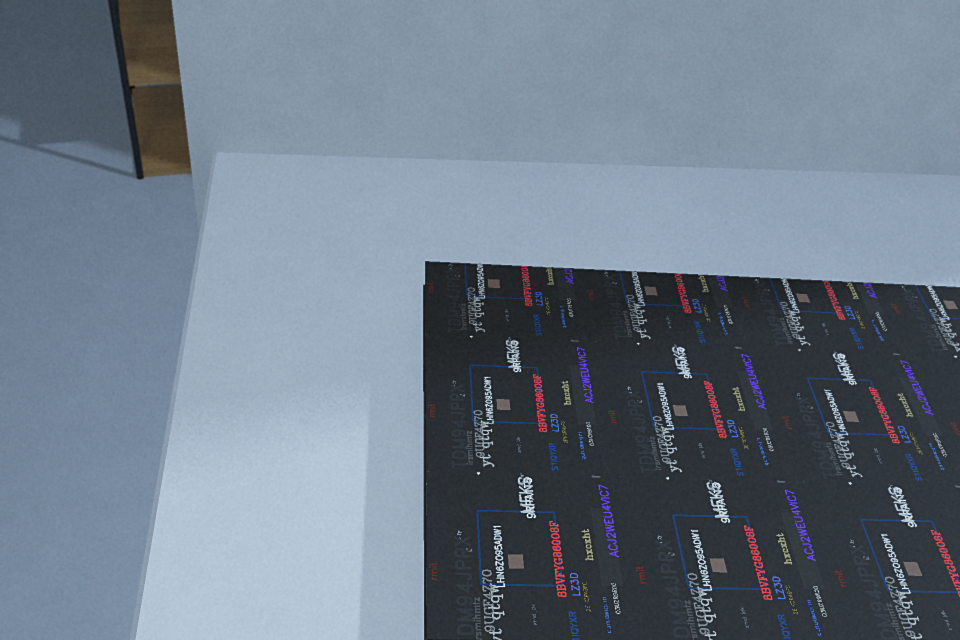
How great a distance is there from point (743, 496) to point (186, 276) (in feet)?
3.938

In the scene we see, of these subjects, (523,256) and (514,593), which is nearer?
(514,593)

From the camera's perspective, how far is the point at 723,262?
1.413 ft

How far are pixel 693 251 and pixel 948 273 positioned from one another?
114mm

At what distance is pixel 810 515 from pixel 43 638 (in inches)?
35.91

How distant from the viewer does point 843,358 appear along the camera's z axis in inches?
14.76

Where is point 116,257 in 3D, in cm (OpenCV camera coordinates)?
(-51.4, -8.8, 142.4)

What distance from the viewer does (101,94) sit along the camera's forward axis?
171.6cm

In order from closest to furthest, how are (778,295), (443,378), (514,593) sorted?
(514,593) → (443,378) → (778,295)

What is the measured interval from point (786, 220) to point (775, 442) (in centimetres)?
15.0

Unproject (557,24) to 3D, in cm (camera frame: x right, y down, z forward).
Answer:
(3.3, -12.4, 42.3)

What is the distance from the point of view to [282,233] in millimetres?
415

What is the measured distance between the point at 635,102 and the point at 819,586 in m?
0.236

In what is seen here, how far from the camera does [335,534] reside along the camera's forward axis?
31.3 centimetres

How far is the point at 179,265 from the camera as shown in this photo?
1.425 meters

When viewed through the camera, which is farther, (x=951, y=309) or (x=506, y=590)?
(x=951, y=309)

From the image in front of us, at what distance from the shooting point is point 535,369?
1.164 feet

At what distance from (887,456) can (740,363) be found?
0.193 feet

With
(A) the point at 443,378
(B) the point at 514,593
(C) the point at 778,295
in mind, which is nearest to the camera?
(B) the point at 514,593

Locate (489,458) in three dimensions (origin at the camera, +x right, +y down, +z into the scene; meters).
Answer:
(0.003, 0.045, 0.324)

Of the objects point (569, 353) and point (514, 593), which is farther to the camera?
point (569, 353)

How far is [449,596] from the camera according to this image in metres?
0.287

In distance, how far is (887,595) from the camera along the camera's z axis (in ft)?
0.989
